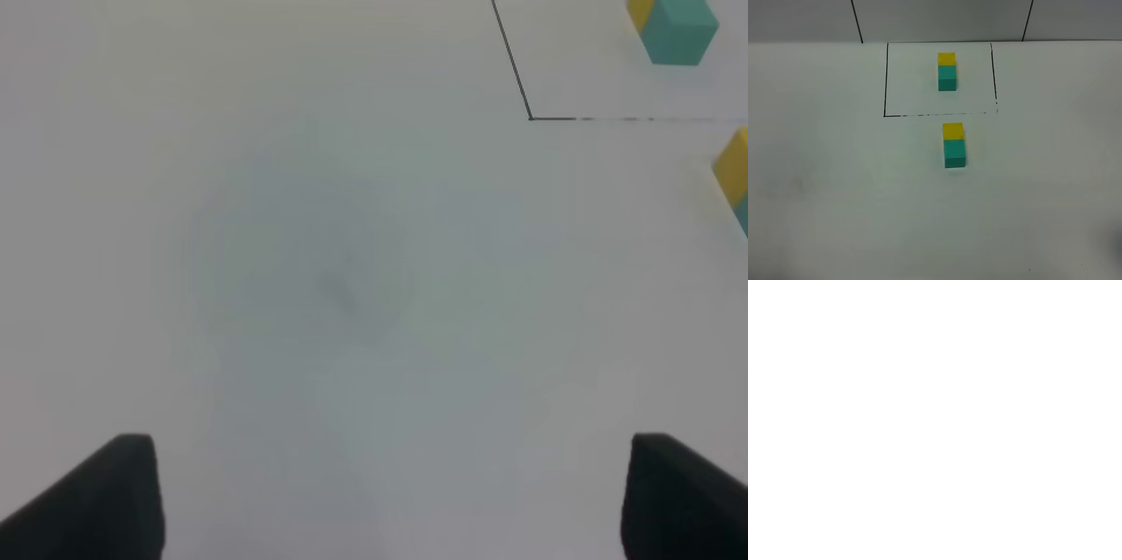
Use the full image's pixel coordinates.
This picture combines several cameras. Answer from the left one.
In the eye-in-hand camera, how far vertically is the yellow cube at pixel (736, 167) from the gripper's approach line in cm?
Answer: 0.5 centimetres up
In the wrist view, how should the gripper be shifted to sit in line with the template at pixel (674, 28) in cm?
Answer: 18.4 centimetres to the right, 7.3 centimetres up
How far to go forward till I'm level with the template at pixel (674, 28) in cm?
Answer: approximately 30.0 centimetres
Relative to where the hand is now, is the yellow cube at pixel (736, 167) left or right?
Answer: right
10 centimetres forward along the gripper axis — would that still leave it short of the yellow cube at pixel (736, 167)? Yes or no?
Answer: yes
